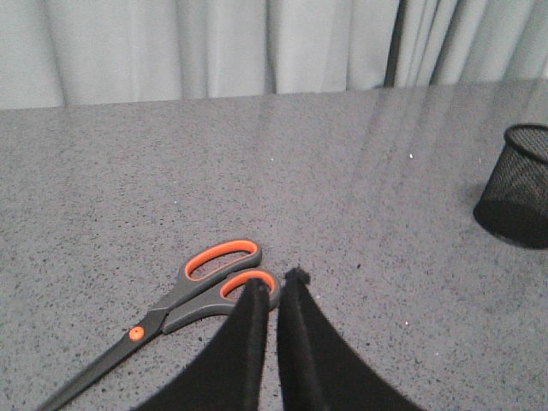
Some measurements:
Quick check: fingertips to the scissors, along the approach axis, how far? I need it in cm.
Around 16.9 cm to go.

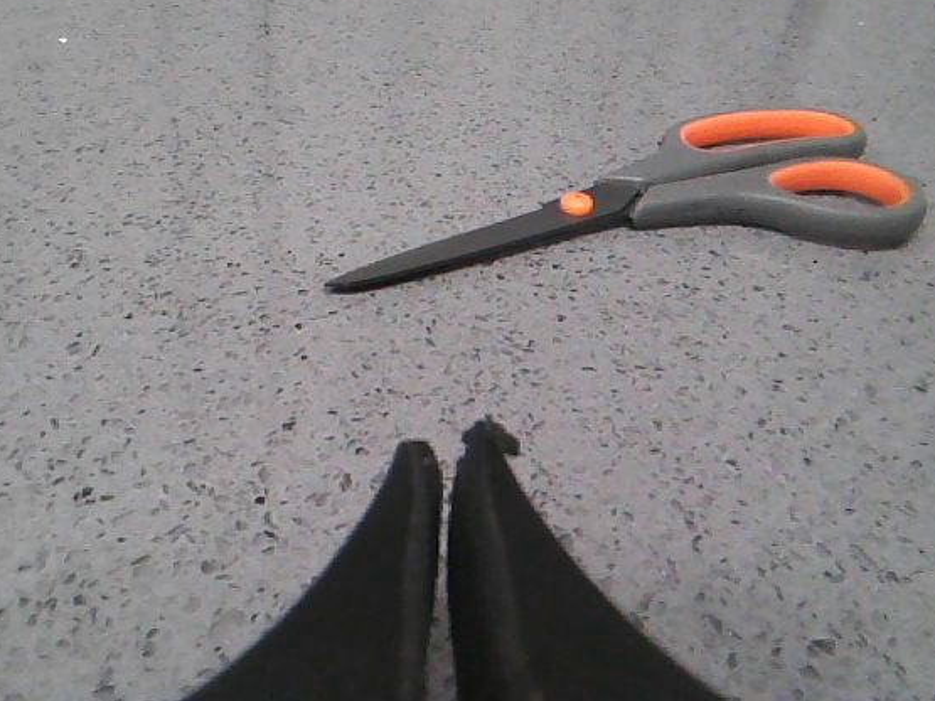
Quick check: fingertips to the scissors, along the approach axis, how far? I need it in cm.
Around 17.5 cm to go.

